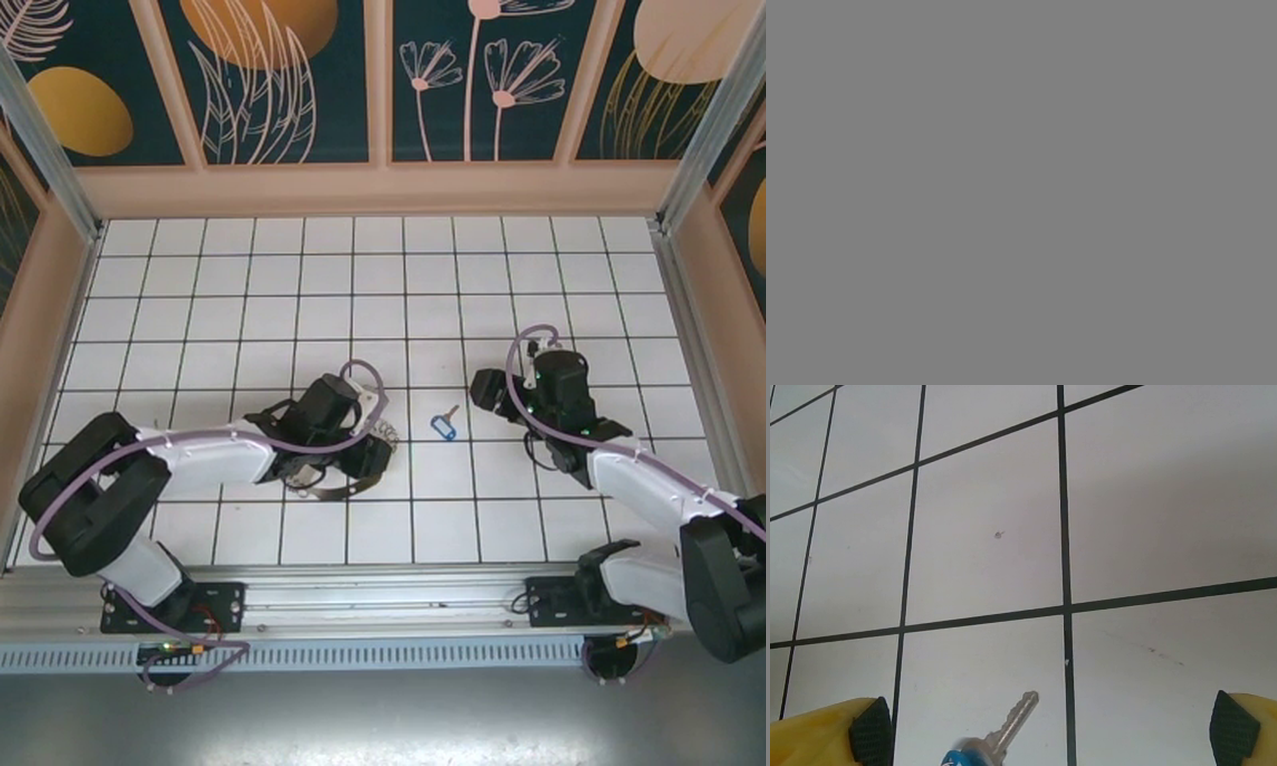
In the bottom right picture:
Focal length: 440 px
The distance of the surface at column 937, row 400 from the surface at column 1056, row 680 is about 18.9 cm.
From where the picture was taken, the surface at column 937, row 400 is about 27.3 cm away.
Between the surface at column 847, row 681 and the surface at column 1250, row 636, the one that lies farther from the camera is the surface at column 847, row 681.
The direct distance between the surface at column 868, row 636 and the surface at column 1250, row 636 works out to 19.7 cm.
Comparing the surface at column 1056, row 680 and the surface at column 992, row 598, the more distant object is the surface at column 992, row 598.
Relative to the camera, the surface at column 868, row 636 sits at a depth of 25.4 cm.
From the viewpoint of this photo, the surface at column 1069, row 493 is 20.3 cm away.
